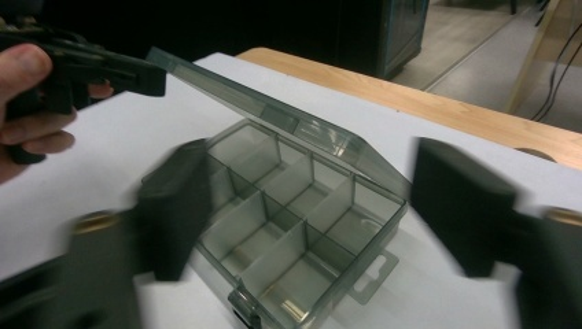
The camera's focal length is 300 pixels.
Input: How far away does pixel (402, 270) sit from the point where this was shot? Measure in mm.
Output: 229
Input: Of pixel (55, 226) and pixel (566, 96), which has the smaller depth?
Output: pixel (55, 226)
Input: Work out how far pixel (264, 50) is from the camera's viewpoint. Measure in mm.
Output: 653
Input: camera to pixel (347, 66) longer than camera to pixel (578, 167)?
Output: Yes.
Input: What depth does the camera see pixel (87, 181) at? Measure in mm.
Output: 346
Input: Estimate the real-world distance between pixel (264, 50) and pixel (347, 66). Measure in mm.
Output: 977
